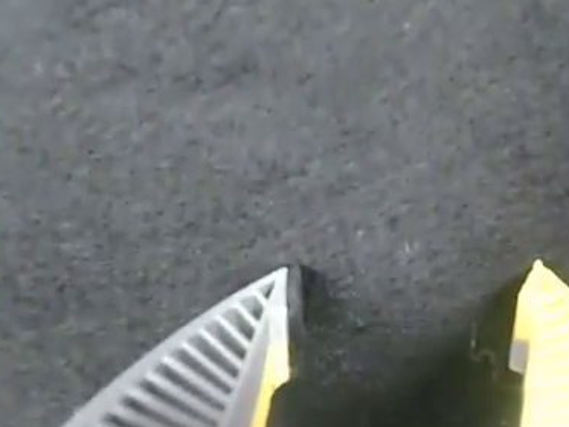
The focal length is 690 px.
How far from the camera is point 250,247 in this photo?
118 mm

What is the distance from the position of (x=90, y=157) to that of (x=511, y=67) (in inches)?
2.66

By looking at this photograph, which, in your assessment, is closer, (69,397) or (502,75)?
(502,75)

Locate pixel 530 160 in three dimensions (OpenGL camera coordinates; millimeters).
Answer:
(39, 8, -108)

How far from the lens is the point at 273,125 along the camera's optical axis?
4.30 inches

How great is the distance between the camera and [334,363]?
0.13m

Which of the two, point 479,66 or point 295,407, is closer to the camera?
point 479,66

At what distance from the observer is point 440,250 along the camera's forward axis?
11.6 centimetres

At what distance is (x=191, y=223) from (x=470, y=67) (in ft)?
0.17

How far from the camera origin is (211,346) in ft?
0.33

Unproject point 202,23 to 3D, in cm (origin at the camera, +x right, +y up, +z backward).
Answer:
(-1.2, 2.8, -10.4)

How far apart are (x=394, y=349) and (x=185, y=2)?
68 mm

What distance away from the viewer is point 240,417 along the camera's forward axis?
90 millimetres

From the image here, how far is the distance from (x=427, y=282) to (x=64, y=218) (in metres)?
0.06

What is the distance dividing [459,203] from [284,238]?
0.097ft

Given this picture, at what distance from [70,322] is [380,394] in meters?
0.06

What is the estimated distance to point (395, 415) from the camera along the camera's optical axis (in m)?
0.13

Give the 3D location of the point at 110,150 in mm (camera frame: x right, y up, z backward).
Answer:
(-28, 10, -113)

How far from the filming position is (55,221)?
0.381 ft

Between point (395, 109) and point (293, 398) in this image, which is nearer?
point (395, 109)

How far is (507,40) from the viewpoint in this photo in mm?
101
